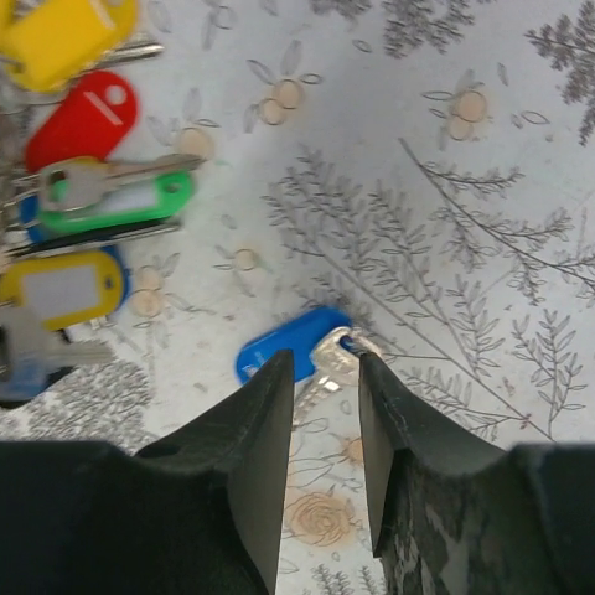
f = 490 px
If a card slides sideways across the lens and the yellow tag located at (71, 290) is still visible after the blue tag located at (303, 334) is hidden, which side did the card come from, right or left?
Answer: right
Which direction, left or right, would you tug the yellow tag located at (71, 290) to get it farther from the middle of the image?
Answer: left
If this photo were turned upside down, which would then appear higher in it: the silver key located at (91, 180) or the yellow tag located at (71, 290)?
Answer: the yellow tag
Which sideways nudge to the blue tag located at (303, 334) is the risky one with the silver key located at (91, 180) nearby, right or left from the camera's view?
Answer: left
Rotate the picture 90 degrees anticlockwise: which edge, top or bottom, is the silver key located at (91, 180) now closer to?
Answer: bottom
